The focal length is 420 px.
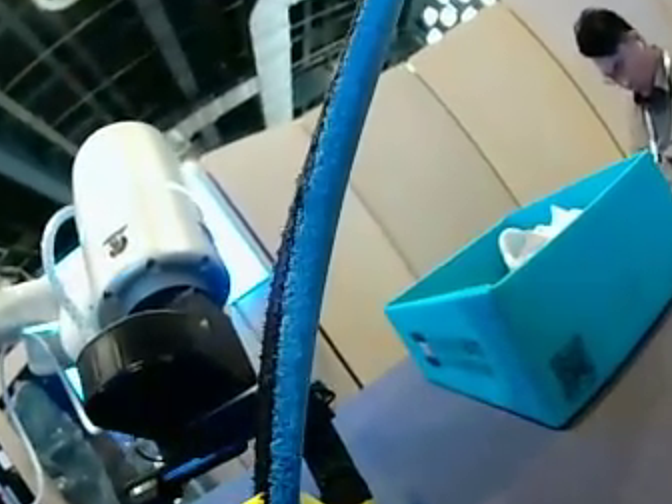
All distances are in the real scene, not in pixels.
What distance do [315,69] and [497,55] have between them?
4.37m

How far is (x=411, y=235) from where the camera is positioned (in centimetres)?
228.5

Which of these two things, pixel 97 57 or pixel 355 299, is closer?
pixel 355 299

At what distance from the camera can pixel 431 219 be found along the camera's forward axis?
231.2 centimetres

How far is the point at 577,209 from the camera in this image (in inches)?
20.81

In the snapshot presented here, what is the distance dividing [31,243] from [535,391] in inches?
268.55

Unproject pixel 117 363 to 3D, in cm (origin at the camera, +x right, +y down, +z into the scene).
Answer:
(-9.0, 4.3, 15.2)

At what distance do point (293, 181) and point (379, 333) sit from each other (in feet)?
2.89

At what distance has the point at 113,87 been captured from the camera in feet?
14.78

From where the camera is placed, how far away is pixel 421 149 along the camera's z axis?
238.0 cm

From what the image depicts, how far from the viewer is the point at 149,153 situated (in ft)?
1.01

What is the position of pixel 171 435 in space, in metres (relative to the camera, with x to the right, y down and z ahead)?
(-0.088, 0.096, 0.197)

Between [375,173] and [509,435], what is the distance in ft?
6.77

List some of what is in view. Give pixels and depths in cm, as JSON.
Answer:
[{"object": "insole", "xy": [327, 213], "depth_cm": 7.3}]

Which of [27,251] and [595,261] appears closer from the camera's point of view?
[595,261]

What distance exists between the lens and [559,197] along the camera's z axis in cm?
56.2

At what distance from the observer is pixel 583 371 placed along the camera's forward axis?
12.42 inches

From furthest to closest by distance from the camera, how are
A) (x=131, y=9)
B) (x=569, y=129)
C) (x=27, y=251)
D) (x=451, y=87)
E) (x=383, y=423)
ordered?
(x=27, y=251) > (x=131, y=9) > (x=451, y=87) > (x=569, y=129) > (x=383, y=423)
